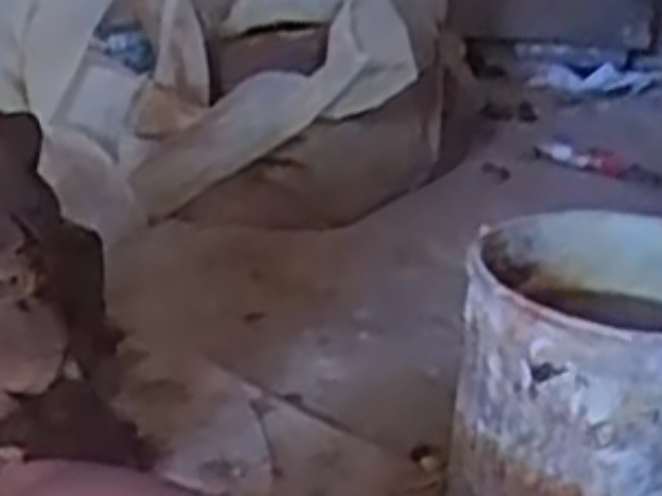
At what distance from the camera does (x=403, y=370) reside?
1037 mm

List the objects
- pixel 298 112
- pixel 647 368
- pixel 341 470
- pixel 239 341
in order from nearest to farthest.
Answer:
pixel 647 368 → pixel 341 470 → pixel 239 341 → pixel 298 112

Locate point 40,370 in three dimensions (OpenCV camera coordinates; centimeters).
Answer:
(-15.1, 6.4, 69.2)

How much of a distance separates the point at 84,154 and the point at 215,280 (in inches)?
6.07

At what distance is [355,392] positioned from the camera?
0.999 m

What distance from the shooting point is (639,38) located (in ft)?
5.472

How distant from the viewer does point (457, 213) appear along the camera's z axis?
1328 mm

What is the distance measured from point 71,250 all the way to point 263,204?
50.1 centimetres

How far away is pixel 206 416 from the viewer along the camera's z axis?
3.047 ft

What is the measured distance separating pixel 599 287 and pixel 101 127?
0.521m

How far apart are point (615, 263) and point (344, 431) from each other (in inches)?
8.45

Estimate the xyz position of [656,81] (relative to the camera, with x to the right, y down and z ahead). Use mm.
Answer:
(379, -194, 1654)

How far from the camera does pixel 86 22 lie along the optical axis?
1280 millimetres

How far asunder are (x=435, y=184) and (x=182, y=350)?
0.386 metres

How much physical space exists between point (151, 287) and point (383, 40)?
0.940ft

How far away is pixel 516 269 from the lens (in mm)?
863

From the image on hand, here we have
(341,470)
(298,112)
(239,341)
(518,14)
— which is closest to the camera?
(341,470)

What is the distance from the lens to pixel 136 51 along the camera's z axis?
137.1cm

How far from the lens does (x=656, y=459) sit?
0.744m

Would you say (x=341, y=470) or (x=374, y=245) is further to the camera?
(x=374, y=245)

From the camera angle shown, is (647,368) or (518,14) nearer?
(647,368)

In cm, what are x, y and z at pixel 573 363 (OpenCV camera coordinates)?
(12.7, 6.1, 73.2)
